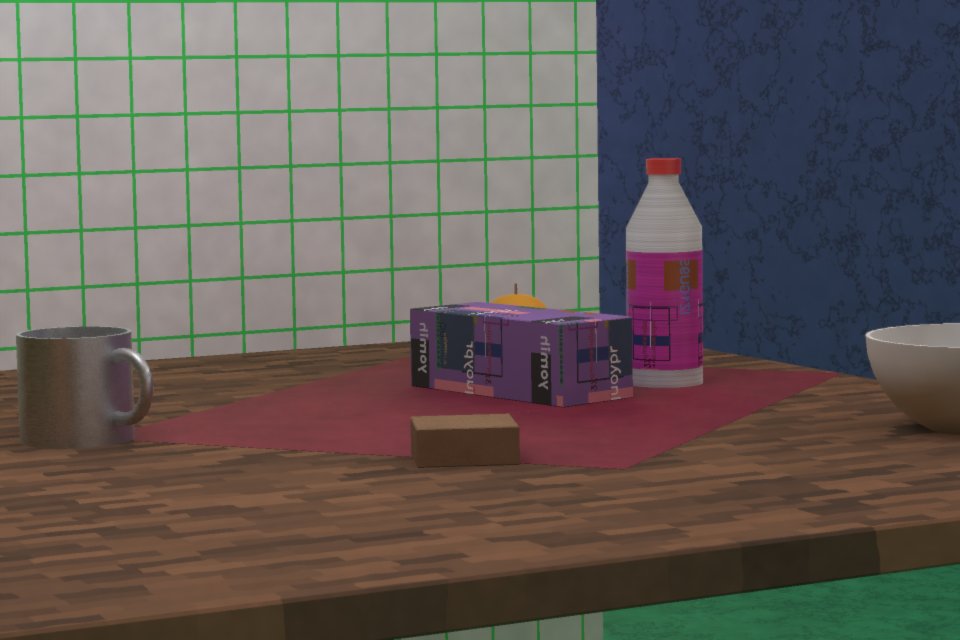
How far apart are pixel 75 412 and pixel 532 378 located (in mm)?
399

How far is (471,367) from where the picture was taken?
203.8 centimetres

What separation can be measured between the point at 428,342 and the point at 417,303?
1.245ft

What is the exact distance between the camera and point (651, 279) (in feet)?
6.75

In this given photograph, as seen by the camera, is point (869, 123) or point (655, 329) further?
point (869, 123)

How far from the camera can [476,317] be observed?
2.03 metres

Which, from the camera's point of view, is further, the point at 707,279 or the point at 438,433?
the point at 707,279

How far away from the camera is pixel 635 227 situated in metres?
2.06

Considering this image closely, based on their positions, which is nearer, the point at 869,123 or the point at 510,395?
the point at 510,395

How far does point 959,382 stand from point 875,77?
436.9cm

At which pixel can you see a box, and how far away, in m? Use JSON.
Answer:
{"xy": [522, 353], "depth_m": 1.987}

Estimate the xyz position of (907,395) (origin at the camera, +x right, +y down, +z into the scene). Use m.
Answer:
(0.316, 0.056, 1.769)

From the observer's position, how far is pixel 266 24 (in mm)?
2356

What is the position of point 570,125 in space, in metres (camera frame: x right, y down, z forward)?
(0.095, -0.205, 2.519)

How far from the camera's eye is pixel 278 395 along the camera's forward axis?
2056 mm

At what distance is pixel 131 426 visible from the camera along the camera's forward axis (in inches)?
71.48

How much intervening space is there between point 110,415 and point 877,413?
600 millimetres

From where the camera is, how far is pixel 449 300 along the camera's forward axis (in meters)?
2.47
